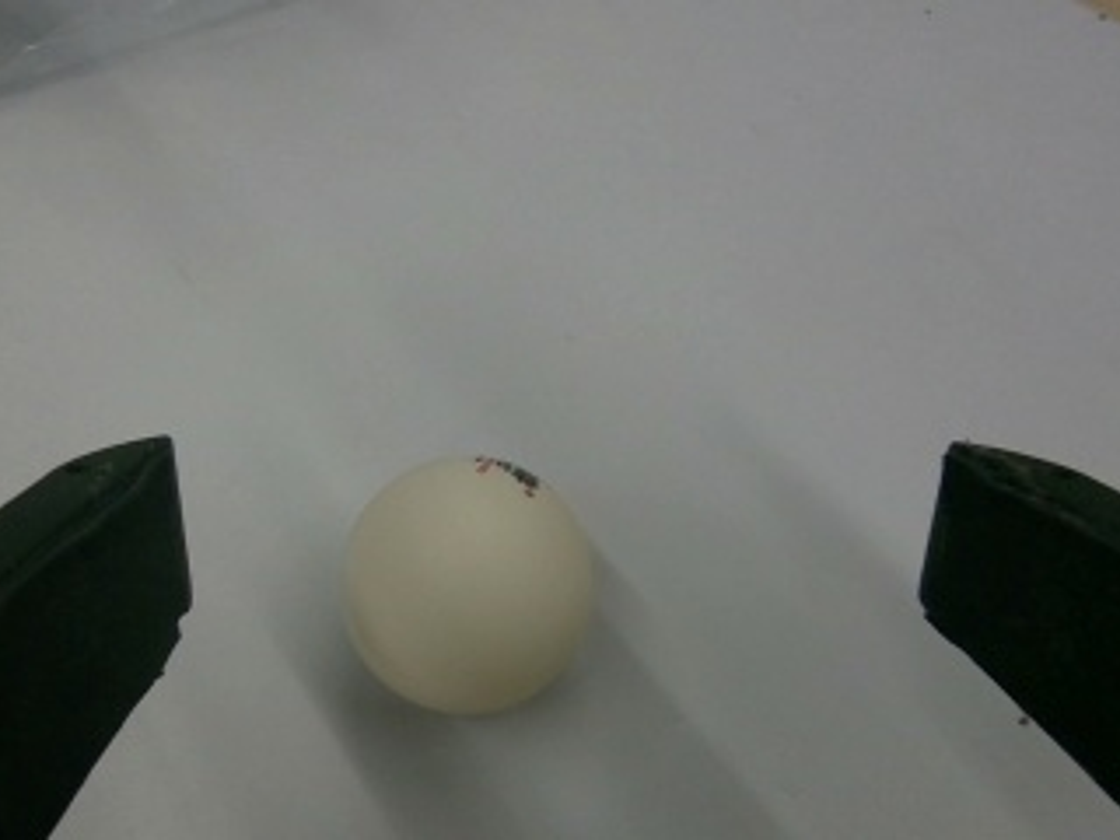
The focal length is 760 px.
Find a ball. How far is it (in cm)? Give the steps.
Pixel: (474, 582)
Opposite edges: (469, 460), (469, 712)
Span in the image = 712 - 460 = 252 px
Real span ≈ 3.7 cm
Depth = focal length · real span / span in the image = 760 · 3.7 / 252 = 11.2 cm
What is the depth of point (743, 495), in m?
0.152
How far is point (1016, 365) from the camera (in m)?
0.172
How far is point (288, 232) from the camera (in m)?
0.185
